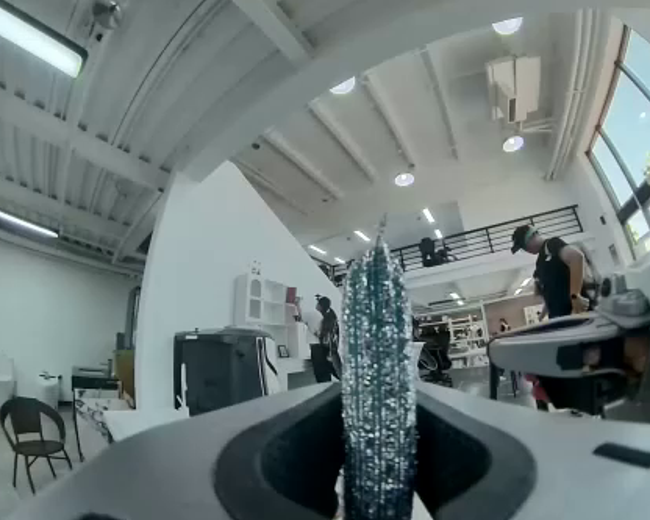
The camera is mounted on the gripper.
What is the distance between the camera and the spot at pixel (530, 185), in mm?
Around 4418 mm
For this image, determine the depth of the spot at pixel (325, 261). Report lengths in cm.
Around 850.2 cm
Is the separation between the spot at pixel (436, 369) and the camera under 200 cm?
No
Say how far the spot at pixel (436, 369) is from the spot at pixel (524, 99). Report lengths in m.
Around 5.639 m
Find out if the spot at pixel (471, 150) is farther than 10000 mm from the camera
No
